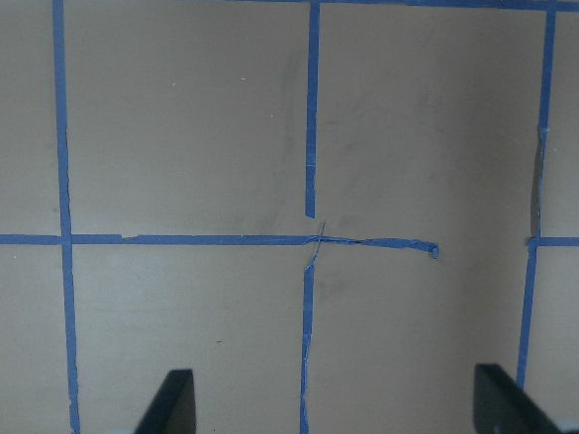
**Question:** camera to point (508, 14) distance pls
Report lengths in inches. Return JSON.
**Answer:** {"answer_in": 17.5}

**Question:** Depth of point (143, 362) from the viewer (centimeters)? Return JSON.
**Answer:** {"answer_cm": 48.7}

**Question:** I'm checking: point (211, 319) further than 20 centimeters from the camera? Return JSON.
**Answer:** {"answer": true}

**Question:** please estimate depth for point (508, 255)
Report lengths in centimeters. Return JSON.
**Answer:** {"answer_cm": 48.2}

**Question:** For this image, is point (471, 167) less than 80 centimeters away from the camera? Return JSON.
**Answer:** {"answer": true}

